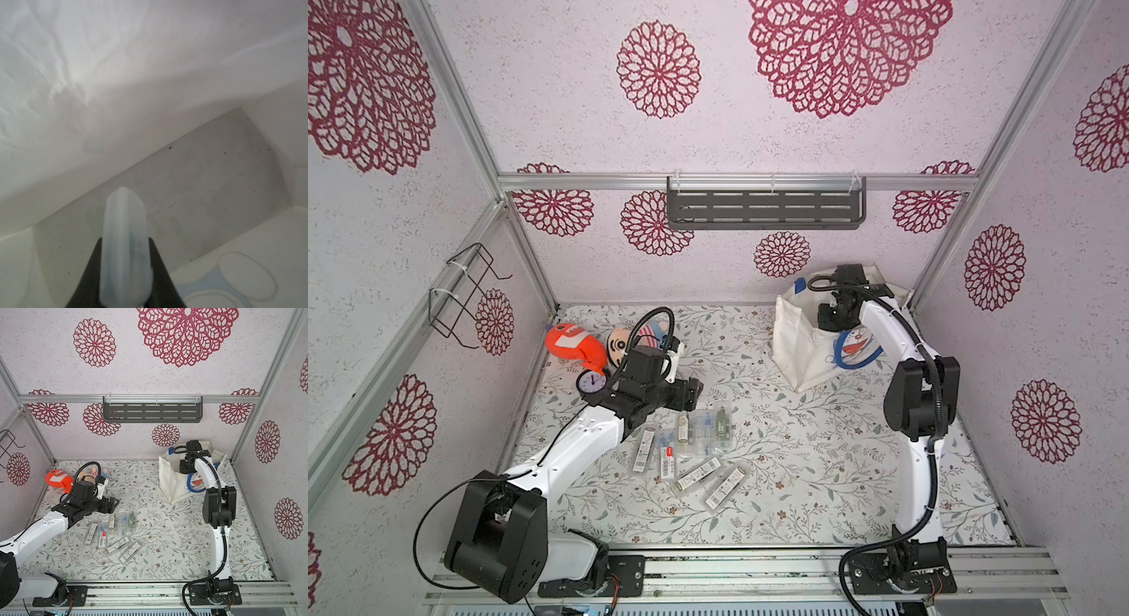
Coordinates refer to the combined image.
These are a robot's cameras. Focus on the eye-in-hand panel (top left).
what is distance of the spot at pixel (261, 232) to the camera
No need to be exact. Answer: around 216 mm
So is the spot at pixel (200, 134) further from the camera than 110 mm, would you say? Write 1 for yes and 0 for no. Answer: 1
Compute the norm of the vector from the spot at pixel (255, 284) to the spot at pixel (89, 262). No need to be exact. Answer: around 177 mm
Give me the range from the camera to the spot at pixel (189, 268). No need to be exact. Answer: around 208 mm
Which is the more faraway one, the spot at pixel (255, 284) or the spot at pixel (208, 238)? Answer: the spot at pixel (208, 238)
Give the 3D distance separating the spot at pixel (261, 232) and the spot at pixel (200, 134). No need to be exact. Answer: around 120 mm
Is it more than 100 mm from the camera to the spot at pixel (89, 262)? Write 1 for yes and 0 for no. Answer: 0
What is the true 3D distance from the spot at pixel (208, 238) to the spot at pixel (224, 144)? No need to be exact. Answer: around 103 mm
